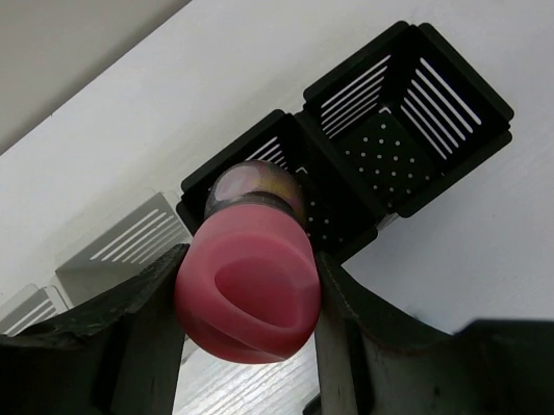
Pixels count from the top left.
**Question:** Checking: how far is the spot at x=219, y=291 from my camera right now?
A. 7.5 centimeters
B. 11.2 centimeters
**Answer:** B. 11.2 centimeters

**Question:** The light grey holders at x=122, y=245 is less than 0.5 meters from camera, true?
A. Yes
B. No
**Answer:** A. Yes

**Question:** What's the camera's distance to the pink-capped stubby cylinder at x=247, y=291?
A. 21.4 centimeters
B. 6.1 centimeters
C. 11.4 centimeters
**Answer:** C. 11.4 centimeters

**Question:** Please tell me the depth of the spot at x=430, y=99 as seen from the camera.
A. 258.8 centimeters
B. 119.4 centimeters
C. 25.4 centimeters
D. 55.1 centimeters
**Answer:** C. 25.4 centimeters

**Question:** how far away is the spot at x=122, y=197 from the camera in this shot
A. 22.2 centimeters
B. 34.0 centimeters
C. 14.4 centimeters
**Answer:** B. 34.0 centimeters

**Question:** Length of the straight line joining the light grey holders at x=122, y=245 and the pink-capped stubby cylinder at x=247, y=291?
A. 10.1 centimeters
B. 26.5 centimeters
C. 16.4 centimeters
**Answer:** C. 16.4 centimeters

